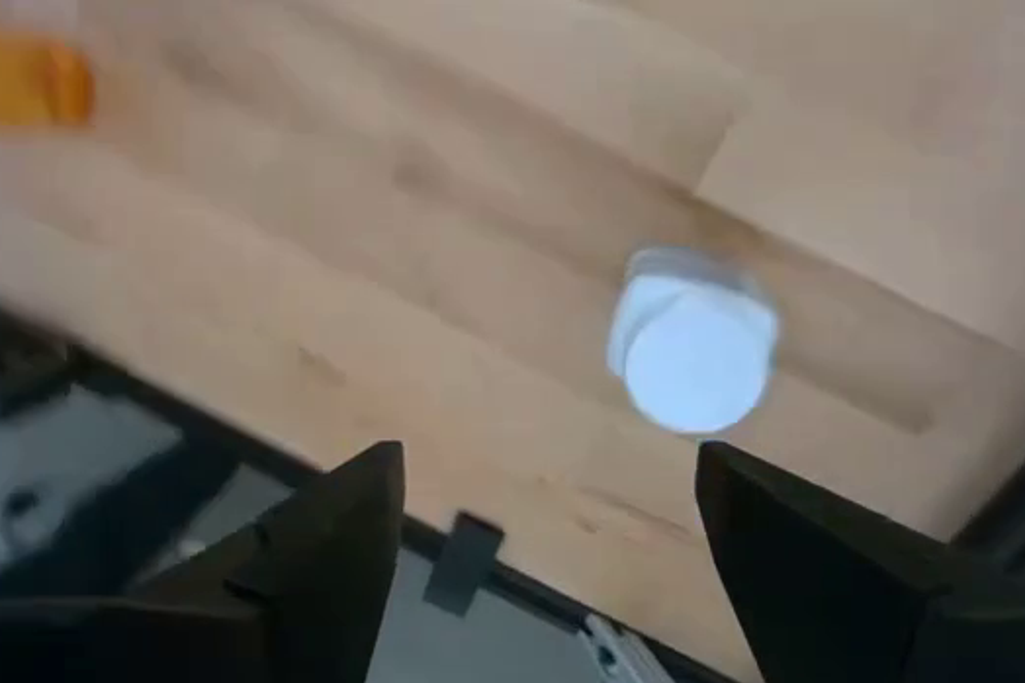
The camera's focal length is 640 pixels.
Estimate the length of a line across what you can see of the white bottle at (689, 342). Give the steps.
True span ≈ 4.8 cm
Opposite edges: (613, 320), (771, 366)
Span in pixels = √((771 - 613)² + (366 - 320)²) = 165 px
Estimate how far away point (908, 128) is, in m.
0.213
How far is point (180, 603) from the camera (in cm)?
5.6
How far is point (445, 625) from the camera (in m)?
0.323
